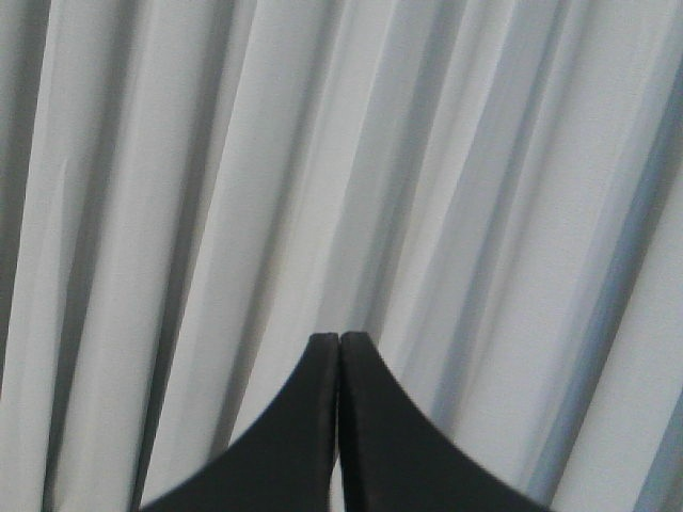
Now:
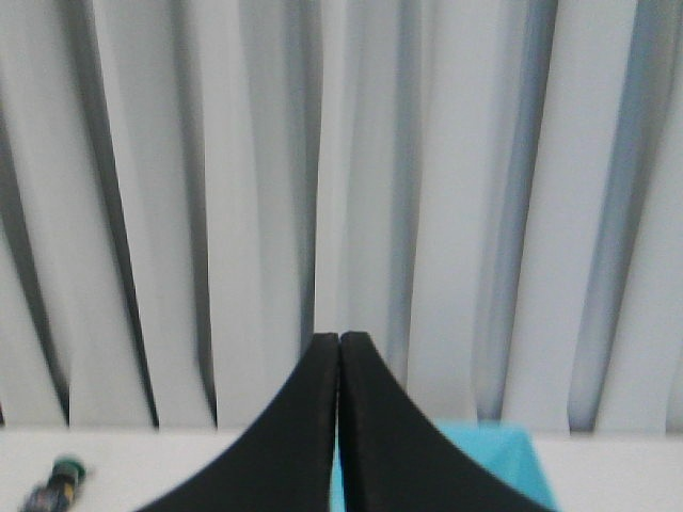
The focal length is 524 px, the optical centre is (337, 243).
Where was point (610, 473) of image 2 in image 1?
out of view
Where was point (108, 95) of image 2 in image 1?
[193, 285]
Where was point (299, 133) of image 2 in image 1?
hidden
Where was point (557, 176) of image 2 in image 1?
[584, 489]
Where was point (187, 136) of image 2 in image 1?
[248, 330]
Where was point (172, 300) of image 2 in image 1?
[181, 476]
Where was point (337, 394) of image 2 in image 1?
on the gripper
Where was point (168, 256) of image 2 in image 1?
[192, 434]
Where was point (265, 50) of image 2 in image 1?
[340, 288]
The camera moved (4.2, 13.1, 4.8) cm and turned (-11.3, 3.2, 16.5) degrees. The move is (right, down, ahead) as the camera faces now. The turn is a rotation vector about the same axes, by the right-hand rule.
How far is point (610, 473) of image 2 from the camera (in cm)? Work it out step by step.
Match in image 1: out of view, so can't triangulate
Depth ~ 61.3 cm
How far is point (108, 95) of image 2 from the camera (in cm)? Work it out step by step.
Match in image 1: (193, 285)
Lens distortion: small
Without the rotation = (193, 285) rotated by (11.3, -3.2, -16.5) degrees = (165, 227)
Shift in y = 227 - 95 = 132 px
Pixels from centre = 227 - 243 = -16 px
Depth = (focal length * move down - pixels from centre * move ahead) / shift = (524 * 13.1 - (-16) * 4.8) / 132 = (6864.4 - (-76.8)) / 132 = 6941.2 / 132 = 52.6 cm
